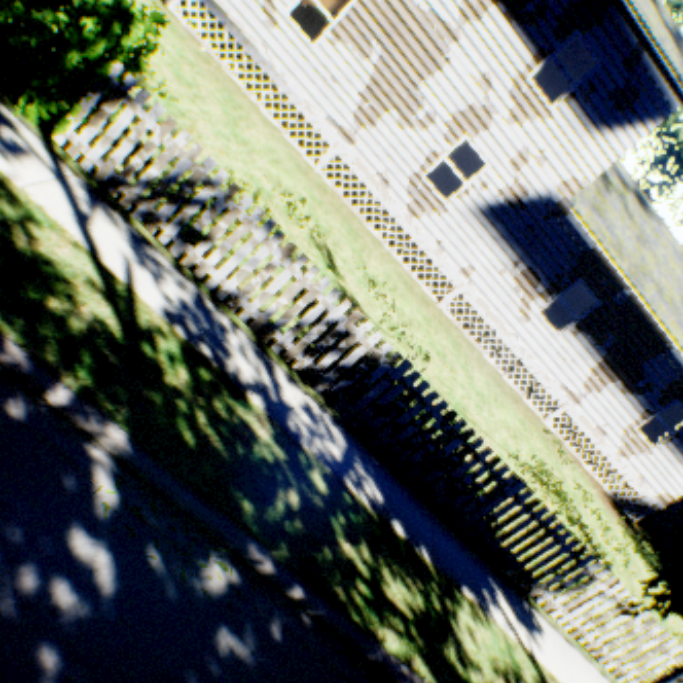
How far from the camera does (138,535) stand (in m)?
5.21

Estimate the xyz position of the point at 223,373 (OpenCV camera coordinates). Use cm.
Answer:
(-128, 40, 759)

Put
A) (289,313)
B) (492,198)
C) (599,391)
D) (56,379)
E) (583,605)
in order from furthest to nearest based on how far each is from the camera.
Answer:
(599,391) > (492,198) > (583,605) > (289,313) > (56,379)

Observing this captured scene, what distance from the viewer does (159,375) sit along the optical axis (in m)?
6.67

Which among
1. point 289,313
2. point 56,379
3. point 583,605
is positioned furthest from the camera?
point 583,605

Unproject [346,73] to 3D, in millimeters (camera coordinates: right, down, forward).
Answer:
(253, -6590, 17321)

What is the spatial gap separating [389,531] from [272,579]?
237 centimetres

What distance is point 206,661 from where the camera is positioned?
4.81 meters

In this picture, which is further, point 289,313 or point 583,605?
point 583,605

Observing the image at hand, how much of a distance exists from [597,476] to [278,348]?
1520cm

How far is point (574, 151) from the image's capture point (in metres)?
17.1

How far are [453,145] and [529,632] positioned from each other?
12632 millimetres

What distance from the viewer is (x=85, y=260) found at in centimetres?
711

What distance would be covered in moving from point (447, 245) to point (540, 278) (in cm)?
278

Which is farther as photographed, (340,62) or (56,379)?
(340,62)

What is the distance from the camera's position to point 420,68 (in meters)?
17.0

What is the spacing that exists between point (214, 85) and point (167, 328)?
10.6 meters

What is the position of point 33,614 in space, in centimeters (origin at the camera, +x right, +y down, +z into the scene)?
(-188, 171, 416)

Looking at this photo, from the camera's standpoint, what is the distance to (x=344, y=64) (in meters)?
17.3

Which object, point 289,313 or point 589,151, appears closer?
point 289,313

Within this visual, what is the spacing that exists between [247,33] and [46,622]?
52.4 ft

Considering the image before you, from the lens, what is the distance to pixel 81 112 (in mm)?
8301

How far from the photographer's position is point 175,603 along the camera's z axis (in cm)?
499
